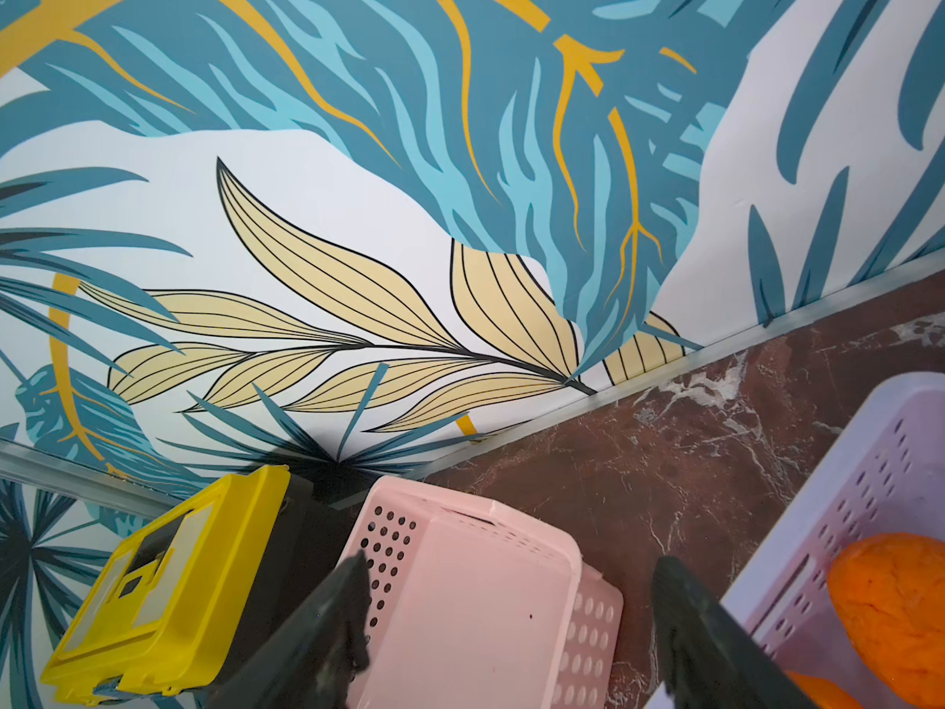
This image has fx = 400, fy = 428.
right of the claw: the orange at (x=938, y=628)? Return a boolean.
True
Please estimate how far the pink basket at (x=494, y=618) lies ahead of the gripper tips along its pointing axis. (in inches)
Approx. 5.7 in
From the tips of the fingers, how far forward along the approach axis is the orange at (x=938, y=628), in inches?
Approx. 1.3 in
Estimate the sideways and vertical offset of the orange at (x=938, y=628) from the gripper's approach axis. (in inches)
Right 6.6 in / down 2.9 in
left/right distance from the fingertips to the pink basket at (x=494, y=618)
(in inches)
Left 0.4 in
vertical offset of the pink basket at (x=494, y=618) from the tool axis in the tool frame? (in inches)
Down 10.0 in
